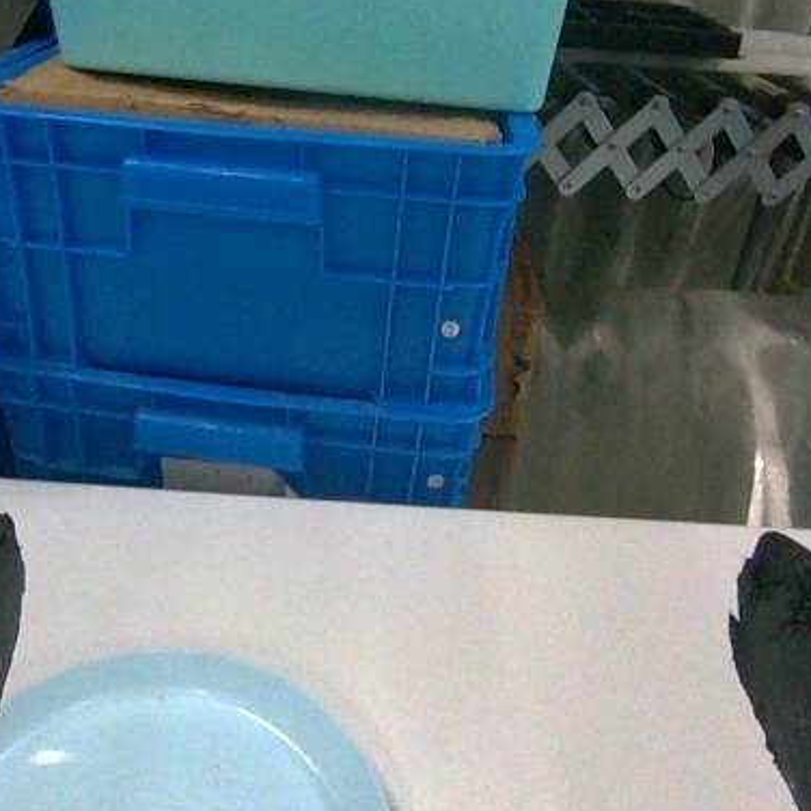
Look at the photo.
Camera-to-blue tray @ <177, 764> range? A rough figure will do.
355 mm
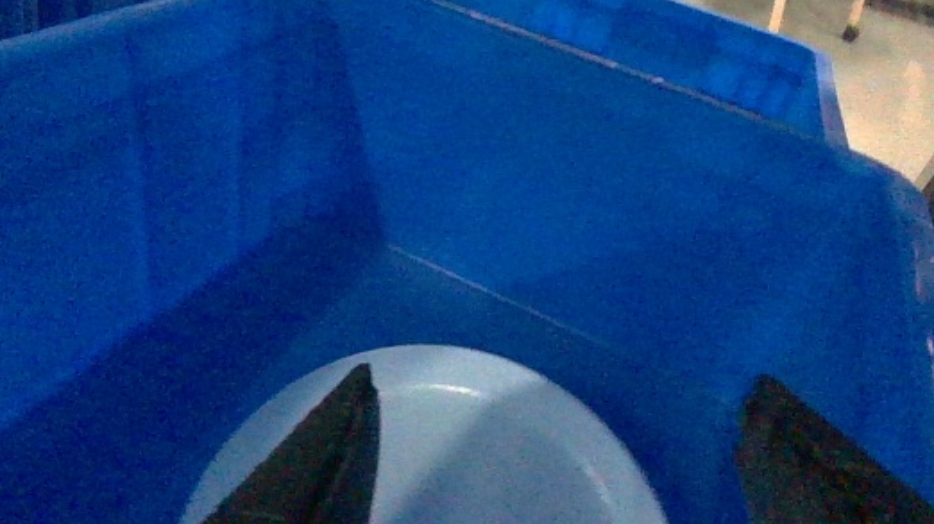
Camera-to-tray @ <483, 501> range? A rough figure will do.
323 mm
